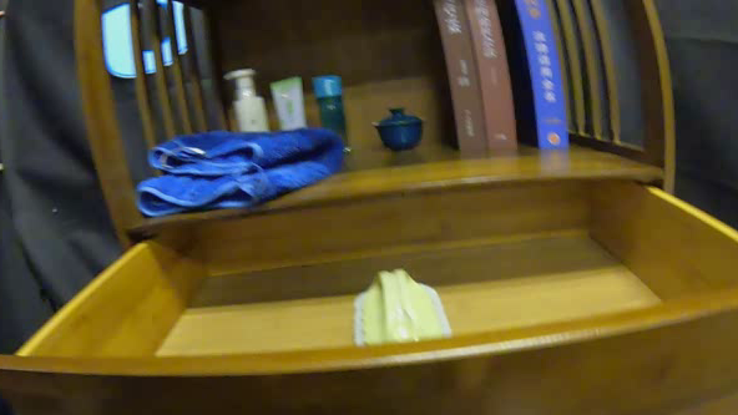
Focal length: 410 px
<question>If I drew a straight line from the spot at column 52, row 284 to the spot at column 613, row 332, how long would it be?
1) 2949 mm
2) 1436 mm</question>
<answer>2</answer>
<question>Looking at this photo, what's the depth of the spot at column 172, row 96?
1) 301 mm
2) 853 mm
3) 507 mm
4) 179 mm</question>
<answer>3</answer>
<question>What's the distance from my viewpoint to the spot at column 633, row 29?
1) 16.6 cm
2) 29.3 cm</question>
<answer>2</answer>
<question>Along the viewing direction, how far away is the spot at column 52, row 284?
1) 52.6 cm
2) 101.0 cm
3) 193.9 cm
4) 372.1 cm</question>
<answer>2</answer>
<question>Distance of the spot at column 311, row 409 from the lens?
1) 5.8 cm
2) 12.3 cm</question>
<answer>2</answer>
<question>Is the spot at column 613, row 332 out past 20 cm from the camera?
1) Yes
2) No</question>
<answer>2</answer>
